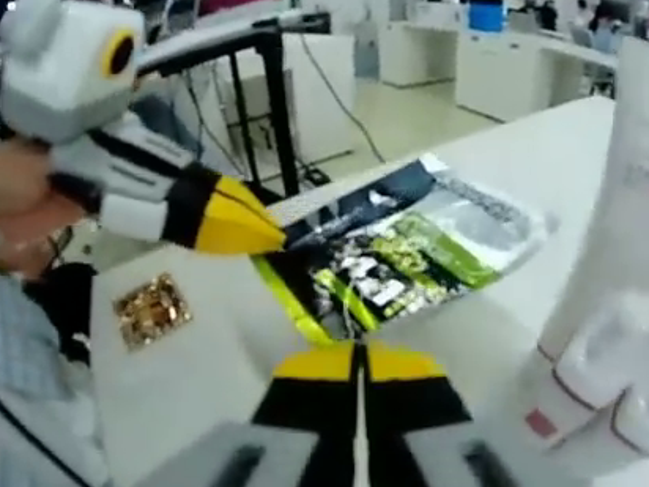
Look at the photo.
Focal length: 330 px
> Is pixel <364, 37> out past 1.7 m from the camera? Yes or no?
yes
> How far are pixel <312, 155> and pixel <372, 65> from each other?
Pixel <312, 155> and pixel <372, 65> sit about 2.14 m from each other.
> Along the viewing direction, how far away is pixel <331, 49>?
From the viewpoint of this photo, pixel <331, 49> is 1.64 m away.
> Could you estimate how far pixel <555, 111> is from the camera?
In this image, the depth of pixel <555, 111> is roughly 0.51 m.
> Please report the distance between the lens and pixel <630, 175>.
From where the picture was taken, pixel <630, 175> is about 0.08 m away.
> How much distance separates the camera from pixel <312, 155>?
Pixel <312, 155> has a depth from the camera of 1.97 m.
